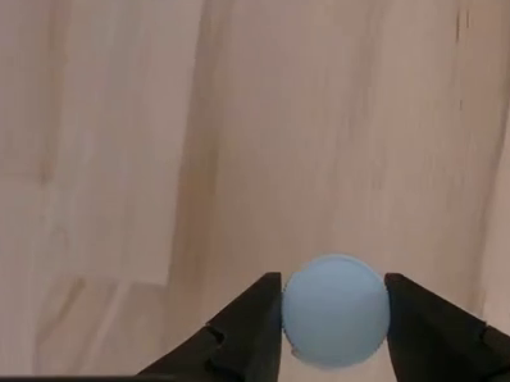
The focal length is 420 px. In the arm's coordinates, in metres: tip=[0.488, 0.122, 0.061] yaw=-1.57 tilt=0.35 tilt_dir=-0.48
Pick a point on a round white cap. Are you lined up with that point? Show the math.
Round white cap: pixel (335, 310)
Spot straight below the gripper: (341, 288)
Error right in the image ≈ -0.006 m
Error up in the image ≈ -0.001 m
Image right, in the arm's axes = (cos(yaw), sin(yaw)) = (cos(-1.57), sin(-1.57)) = (0.001, -1.000)
Image up, in the arm's axes = (-sin(yaw), cos(yaw)) = (1.000, 0.001)
Move = error right * image right + error up * image up = -0.006 * (0.001, -1.000) + (-0.001) * (1.000, 0.001) = (-0.001, 0.006) m
New position = tip + move = (0.488, 0.122) + (-0.001, 0.006) = (0.487, 0.128) m
Distance to move = sqrt((-0.001)^2 + 0.006^2) = 0.006 m
Lined up (within 0.02 m)? 0.006 < 0.02, so yes
